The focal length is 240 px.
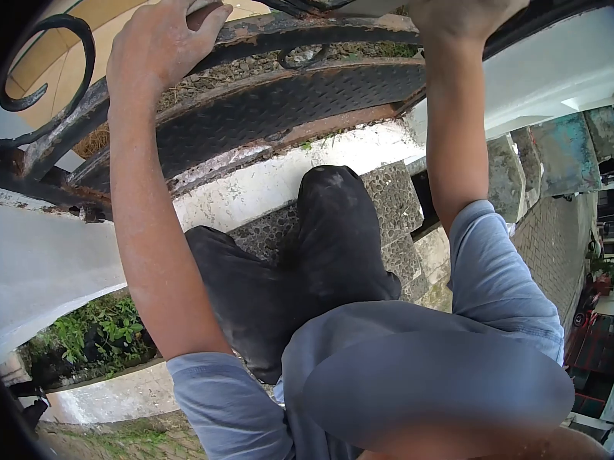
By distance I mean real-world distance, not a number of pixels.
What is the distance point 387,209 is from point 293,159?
37.7cm

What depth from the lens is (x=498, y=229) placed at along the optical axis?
0.21 meters

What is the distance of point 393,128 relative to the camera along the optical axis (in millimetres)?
692

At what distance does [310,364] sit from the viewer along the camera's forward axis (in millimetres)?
294

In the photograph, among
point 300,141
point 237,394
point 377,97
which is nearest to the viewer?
point 237,394

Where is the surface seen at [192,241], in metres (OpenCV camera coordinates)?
(-0.232, 0.022, 0.433)

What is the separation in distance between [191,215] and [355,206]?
0.40m

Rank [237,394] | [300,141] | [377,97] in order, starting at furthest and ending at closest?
[300,141] → [377,97] → [237,394]

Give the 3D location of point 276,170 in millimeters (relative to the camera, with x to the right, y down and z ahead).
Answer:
(-81, -154, 596)

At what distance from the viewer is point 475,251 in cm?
21.6

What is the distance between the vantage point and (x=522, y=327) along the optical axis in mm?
140

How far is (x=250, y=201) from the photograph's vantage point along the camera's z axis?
57.6 centimetres

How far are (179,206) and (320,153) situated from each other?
40.3 cm

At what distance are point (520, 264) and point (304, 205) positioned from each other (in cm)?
42.1

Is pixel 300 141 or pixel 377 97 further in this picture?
pixel 300 141

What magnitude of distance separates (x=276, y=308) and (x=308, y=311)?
0.07 metres

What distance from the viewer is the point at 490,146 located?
1370 millimetres

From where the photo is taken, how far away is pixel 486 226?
214mm

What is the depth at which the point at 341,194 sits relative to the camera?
0.49 metres

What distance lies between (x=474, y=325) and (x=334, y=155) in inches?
21.94

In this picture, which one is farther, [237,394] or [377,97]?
[377,97]

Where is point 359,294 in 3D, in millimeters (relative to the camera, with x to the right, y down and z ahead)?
(113, 142, 491)
